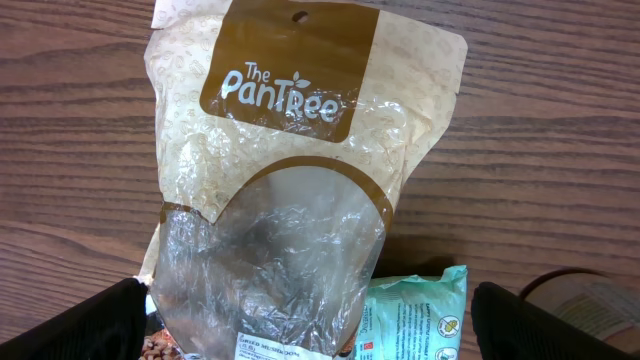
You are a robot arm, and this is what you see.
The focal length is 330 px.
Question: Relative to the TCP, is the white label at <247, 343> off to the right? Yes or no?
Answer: No.

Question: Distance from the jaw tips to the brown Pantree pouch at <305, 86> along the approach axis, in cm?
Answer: That'd be 7.2cm.

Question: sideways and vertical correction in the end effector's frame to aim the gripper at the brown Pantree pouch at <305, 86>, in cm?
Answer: Move the gripper 0.5cm to the left and 4.9cm up.

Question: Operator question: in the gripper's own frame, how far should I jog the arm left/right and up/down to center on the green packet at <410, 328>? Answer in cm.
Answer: To center the green packet at <410, 328> on the tool axis, the gripper moves 5.0cm to the right and 7.5cm down.

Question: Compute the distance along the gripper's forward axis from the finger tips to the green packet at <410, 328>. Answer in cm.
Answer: 5.4cm.

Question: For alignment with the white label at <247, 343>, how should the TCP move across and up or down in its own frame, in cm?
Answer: In the gripper's own frame, pointing the fingers straight at the white label at <247, 343> calls for a shift of 3.5cm to the left and 7.3cm down.

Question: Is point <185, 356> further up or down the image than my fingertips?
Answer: In the image, point <185, 356> appears further down.

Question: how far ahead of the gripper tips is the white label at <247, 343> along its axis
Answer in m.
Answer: The white label at <247, 343> is 0.042m ahead.

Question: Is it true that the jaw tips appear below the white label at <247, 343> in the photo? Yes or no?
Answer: No.

